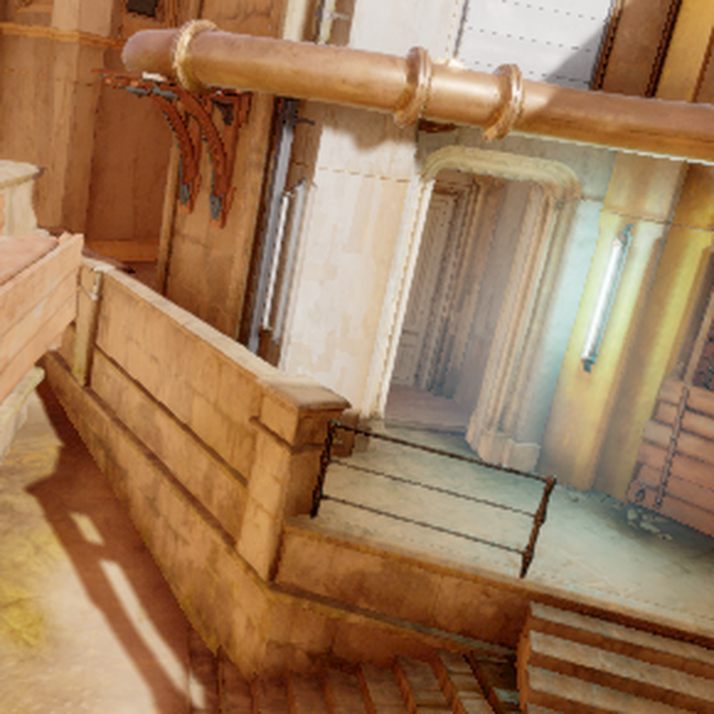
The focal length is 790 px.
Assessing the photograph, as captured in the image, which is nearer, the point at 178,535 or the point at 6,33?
the point at 178,535

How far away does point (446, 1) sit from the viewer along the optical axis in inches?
317

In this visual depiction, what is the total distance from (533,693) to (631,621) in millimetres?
1195

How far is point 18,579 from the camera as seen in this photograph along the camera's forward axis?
8.59m

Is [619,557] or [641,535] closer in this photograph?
[619,557]

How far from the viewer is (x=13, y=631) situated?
314 inches

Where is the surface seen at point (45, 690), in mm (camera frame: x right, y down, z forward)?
(-3091, 3277, 7439)

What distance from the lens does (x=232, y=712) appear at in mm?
7483

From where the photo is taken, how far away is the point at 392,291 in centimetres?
887

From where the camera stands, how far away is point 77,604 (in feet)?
28.2

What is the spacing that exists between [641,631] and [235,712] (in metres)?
3.73

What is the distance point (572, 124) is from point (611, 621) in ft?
15.0

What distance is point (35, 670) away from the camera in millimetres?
7636

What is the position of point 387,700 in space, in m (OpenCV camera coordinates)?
(0.22, 3.03, 7.12)

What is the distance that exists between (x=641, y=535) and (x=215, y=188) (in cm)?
599

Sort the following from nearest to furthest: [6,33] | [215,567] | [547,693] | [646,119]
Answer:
[547,693]
[646,119]
[215,567]
[6,33]

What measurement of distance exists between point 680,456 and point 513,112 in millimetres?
4189

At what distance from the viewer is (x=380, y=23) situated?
25.8 ft

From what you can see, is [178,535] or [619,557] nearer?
[619,557]

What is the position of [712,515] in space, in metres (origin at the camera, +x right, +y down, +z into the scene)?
(3.68, 1.67, 8.99)

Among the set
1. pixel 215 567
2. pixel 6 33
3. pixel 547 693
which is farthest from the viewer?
pixel 6 33

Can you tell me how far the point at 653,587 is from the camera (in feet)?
25.3

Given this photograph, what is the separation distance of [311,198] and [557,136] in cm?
247
